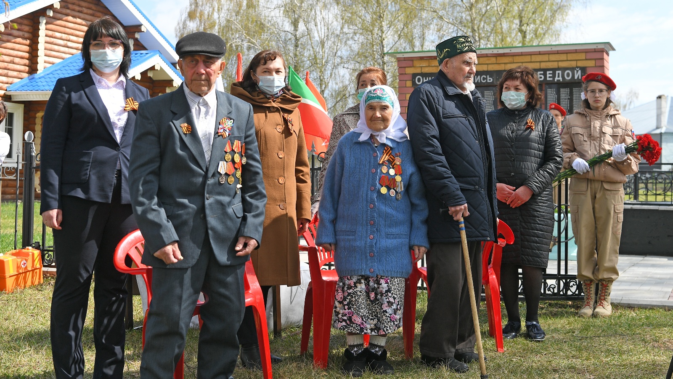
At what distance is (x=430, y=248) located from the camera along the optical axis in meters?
4.00

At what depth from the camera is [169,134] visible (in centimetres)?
285

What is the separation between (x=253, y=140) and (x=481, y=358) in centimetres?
188

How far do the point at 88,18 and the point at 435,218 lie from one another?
55.1 feet

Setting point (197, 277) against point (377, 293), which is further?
point (377, 293)

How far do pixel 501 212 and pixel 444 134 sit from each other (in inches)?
51.7

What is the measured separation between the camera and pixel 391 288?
12.6 ft

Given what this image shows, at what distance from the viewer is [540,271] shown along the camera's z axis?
498 cm

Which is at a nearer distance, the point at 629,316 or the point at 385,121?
the point at 385,121

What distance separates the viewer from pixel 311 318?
4.30m

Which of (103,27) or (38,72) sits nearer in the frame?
(103,27)

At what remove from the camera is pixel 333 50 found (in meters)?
26.0

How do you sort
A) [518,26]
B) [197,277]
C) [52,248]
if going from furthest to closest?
[518,26] > [52,248] > [197,277]

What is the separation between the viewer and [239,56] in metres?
5.31

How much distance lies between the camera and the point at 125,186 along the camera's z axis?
3.38 meters

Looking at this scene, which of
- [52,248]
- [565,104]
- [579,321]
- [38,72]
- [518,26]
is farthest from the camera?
[518,26]

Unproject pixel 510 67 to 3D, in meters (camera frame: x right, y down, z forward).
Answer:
(3.04, -2.13, 10.61)

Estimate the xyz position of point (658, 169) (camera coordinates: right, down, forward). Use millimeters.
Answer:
(11520, -730, 21766)

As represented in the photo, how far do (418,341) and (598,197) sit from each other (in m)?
2.26

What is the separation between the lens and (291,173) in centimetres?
411

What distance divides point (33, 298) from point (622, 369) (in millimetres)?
5352

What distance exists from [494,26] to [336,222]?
68.0 ft

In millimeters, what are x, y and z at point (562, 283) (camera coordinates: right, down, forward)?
(2408, 997, 6480)
